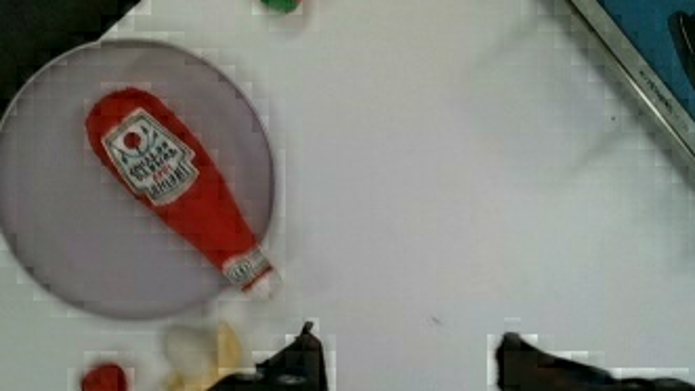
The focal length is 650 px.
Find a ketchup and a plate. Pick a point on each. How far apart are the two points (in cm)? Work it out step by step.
Ketchup: at (179, 192), depth ≈ 53.1 cm
Plate: at (43, 228), depth ≈ 56.4 cm
Difference across the image ≈ 12.7 cm
Depth difference = 56.4 - 53.1 = 3.3 cm
Total distance = √(difference across the image² + depth difference²) = √(12.7² + 3.3²) = 13.1 cm
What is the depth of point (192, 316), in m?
0.580
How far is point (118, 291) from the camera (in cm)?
57.8
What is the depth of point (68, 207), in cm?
57.0
